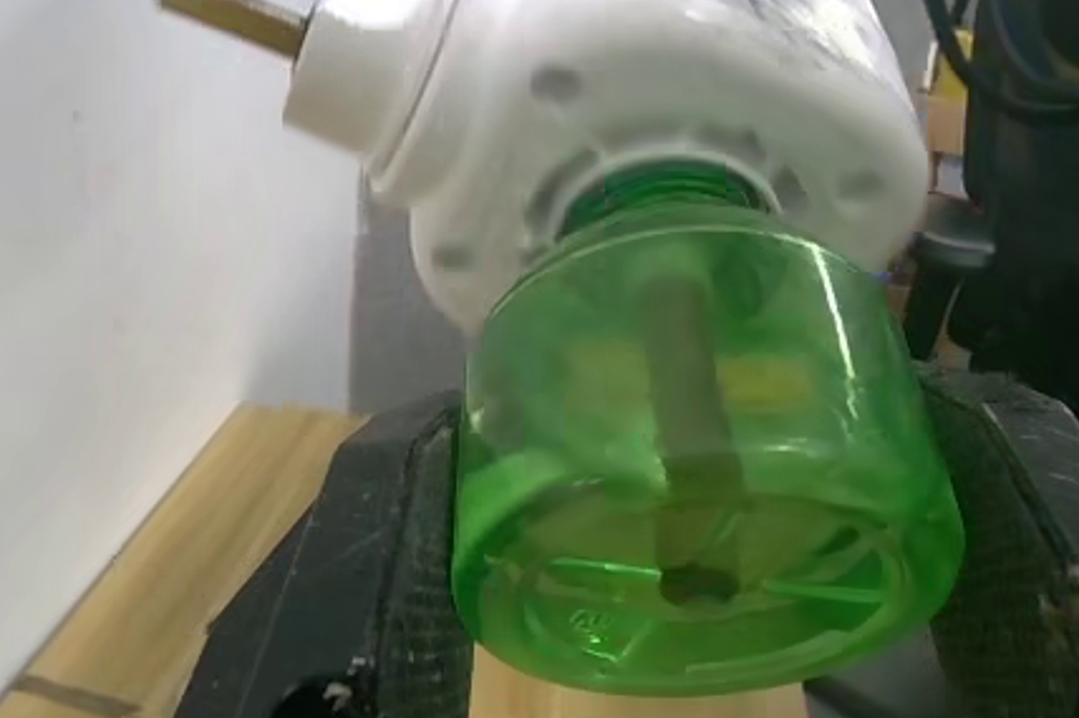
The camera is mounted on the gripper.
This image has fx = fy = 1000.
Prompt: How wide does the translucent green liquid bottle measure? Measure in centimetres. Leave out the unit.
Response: 3.8

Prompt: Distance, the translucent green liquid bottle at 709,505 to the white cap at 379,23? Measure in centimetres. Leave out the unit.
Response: 6.1

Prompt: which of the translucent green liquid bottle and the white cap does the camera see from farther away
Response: white cap

